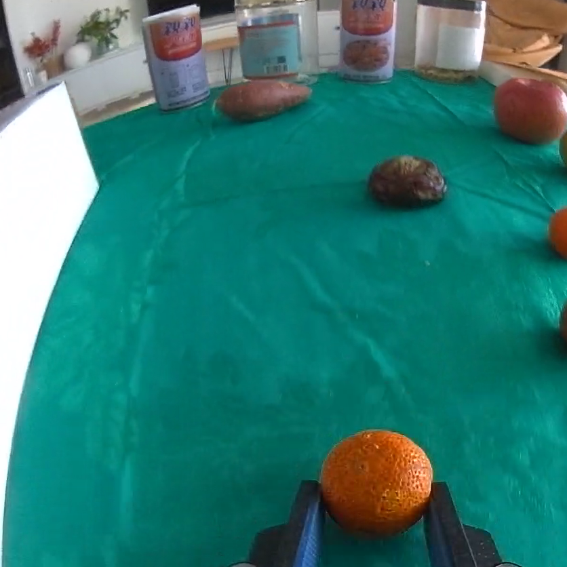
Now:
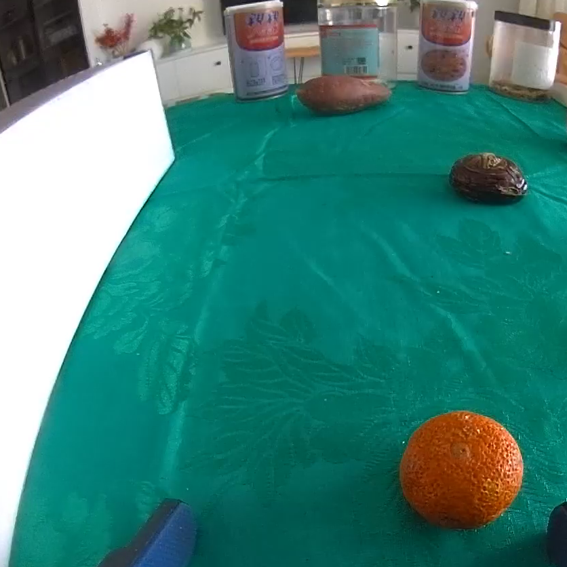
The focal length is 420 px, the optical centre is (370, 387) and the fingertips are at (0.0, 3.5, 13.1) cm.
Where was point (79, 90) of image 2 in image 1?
[5, 135]
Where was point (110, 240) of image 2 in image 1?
[45, 289]
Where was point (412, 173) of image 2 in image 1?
[332, 183]
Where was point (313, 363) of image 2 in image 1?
[241, 407]
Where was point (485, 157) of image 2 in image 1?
[403, 162]
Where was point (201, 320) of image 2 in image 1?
[135, 370]
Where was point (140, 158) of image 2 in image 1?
[64, 197]
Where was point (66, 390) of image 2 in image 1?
[24, 452]
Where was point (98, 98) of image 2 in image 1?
[22, 142]
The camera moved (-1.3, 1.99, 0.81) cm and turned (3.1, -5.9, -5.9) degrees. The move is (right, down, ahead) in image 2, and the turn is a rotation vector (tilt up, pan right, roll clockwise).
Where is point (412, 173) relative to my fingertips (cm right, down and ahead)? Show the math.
Same point in image 1: (332, 183)
Lens distortion: too large to triangulate
Depth ≈ 24.3 cm
Right of the camera ≈ 2.7 cm
Down from the camera ≈ -13.7 cm
From the fingertips = (right, down, depth) - fingertips = (2.7, -13.7, 24.3) - (0.0, 3.5, 13.1) = (2.7, -17.2, 11.2) cm
Between the fingers? no
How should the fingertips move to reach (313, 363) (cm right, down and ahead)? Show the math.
Same point in image 1: (241, 407)
Lens distortion: small
Corrected for the turn = (241, 407) rotated by (-3.1, 5.9, 5.9) degrees = (284, 418)
Parallax in y = 418 - 363 = 55 px
Pixels from centre = 418 - 387 = 31 px
Depth = (focal length × move down - pixels from centre × move ahead) / parallax = (420 × 1.99 - 31 × 0.81) / 55 = (835.8 - 25.11) / 55 = 810.69 / 55 = 14.7 cm
Right of the camera = (x - centre x) × depth / focal length = (313 - 370) × 14.7 / 420 = -2.0 cm
Down from the camera = (y - centre y) × depth / focal length = (363 - 387) × 14.7 / 420 = -0.8 cm
From the fingertips = (right, down, depth) - fingertips = (-2.0, -0.8, 14.7) - (0.0, 3.5, 13.1) = (-2.0, -4.3, 1.6) cm
Between the fingers? no
